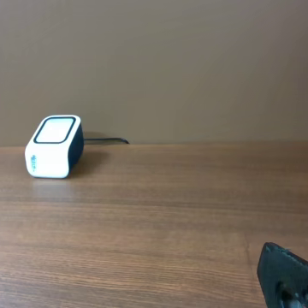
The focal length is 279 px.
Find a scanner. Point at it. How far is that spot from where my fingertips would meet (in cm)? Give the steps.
Where the fingertips would meet: at (124, 254), depth ≈ 9.5 cm
Scanner: at (53, 146), depth ≈ 51.5 cm
Forward = object depth − fingertip depth = 51.5 − 9.5 = 42.0 cm
Right of the fingertips ≈ -13.2 cm
Down from the fingertips ≈ -4.6 cm
Total distance = √(forward² + right² + down²) = √(42.0² + (-13.2)² + (-4.6)²) = 44.3 cm
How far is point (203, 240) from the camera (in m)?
0.349
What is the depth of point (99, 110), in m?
0.623
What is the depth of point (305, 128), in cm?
56.6
